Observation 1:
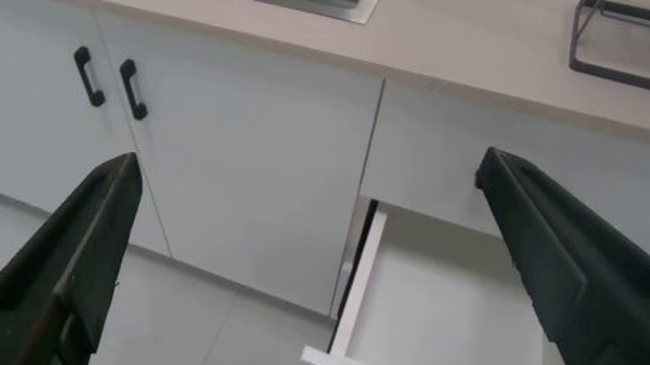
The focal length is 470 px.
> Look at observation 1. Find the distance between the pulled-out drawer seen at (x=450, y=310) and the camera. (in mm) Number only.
793
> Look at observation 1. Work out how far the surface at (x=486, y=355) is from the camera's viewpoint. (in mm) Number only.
750
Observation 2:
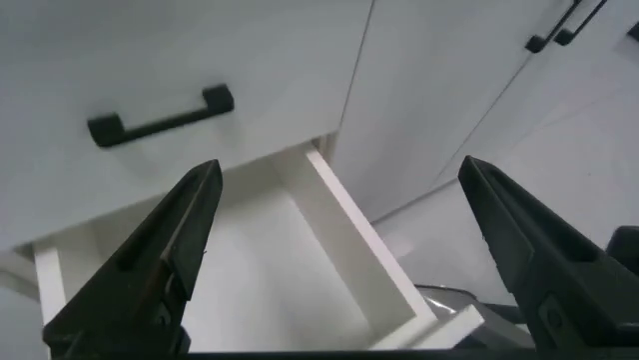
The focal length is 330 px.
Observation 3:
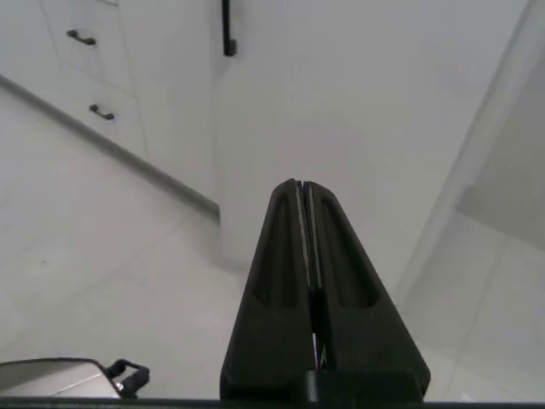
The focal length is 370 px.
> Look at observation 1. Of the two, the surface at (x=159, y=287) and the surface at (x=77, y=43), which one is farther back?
surface at (x=159, y=287)
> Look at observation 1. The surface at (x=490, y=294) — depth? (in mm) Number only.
813
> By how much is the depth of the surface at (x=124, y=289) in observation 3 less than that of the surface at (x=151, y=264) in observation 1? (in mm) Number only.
251
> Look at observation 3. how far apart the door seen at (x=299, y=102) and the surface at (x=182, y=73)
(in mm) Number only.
305
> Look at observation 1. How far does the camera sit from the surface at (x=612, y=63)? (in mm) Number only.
571
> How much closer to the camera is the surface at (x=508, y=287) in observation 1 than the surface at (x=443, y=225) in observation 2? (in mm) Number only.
212
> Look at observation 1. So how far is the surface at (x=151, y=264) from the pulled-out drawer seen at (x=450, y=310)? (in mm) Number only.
753
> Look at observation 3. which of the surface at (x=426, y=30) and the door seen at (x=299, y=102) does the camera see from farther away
door seen at (x=299, y=102)
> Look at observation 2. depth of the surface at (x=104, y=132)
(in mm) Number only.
229
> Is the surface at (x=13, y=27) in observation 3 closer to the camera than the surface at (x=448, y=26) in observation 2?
No
